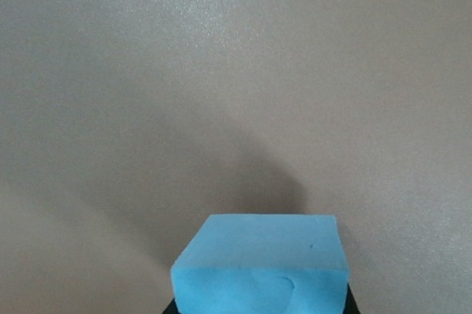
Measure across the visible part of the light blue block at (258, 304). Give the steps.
Physical size ≈ 5.8 cm
Endpoints: (177, 304), (344, 304)
Size in the image = 344 - 177 = 167 px
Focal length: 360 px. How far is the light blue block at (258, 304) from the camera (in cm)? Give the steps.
Distance = focal length × physical size / size in the image = 360 × 5.8 / 167 = 12.5 cm
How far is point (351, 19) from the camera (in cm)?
18.9
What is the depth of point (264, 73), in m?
0.19
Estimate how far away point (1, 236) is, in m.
0.20
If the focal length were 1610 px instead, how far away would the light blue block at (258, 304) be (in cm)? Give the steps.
Distance = focal length × physical size / size in the image = 1610 × 5.8 / 167 = 55.9 cm
